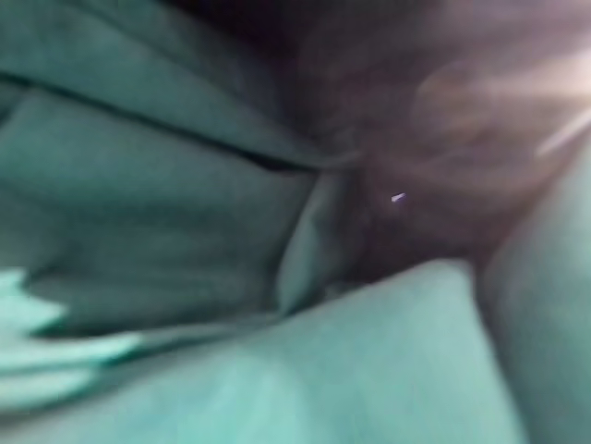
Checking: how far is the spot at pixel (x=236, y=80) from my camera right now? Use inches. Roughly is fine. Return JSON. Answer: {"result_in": 4}
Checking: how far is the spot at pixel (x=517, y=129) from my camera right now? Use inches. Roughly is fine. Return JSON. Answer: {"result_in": 3}
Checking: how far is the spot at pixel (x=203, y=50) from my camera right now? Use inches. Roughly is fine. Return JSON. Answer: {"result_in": 3}
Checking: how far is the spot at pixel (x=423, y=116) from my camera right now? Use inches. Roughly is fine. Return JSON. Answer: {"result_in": 3}
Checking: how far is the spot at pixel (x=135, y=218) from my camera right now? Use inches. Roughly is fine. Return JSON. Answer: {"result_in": 3}
